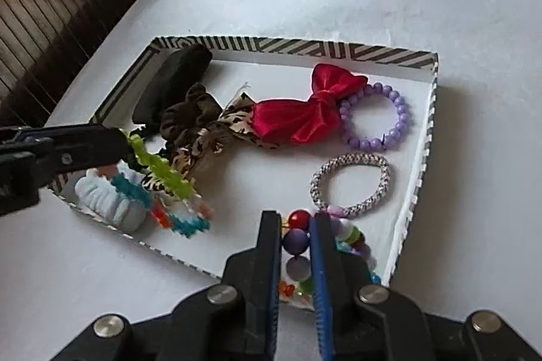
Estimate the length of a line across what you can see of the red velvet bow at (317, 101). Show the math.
True size ≈ 10.3 cm
Endpoints: (260, 138), (360, 75)
Apparent size = √((360 − 260)² + (138 − 75)²) = 118 px
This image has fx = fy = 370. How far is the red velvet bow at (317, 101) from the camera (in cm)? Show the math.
Distance = focal length × true size ÷ apparent size = 370 × 10.3 ÷ 118 = 32.3 cm
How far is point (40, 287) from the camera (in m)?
0.281
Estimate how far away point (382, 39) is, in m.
0.364
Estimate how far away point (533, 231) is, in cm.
21.4
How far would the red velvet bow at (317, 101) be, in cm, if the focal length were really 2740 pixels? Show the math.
Distance = focal length × true size ÷ apparent size = 2740 × 10.3 ÷ 118 = 239.2 cm
